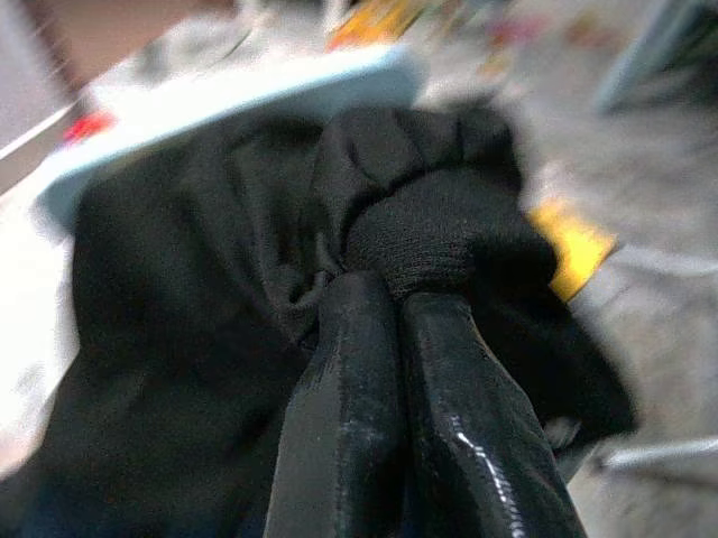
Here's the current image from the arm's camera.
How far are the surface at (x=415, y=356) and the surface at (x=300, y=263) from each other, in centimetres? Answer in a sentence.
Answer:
In the real scene, the surface at (x=415, y=356) and the surface at (x=300, y=263) are separated by 6.0 cm, point to point.
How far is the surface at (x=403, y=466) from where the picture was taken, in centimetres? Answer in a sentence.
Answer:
The camera depth at the surface at (x=403, y=466) is 5.8 cm.
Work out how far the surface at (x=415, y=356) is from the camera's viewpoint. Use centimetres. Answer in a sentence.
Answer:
The surface at (x=415, y=356) is at a depth of 6.6 cm.
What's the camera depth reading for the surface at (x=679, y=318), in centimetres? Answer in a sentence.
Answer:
Judging by eye, the surface at (x=679, y=318) is 103.7 cm from the camera.
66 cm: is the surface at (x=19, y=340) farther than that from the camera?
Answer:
yes
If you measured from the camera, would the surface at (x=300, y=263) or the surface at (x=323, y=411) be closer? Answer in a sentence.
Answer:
Of the surface at (x=300, y=263) and the surface at (x=323, y=411), nearest the camera position is the surface at (x=323, y=411).
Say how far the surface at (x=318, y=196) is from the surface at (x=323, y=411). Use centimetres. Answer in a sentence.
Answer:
The vector from the surface at (x=318, y=196) to the surface at (x=323, y=411) has a length of 6.6 cm.
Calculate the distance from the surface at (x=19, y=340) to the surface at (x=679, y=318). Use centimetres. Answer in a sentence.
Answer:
The actual distance between the surface at (x=19, y=340) and the surface at (x=679, y=318) is close to 143.1 cm.
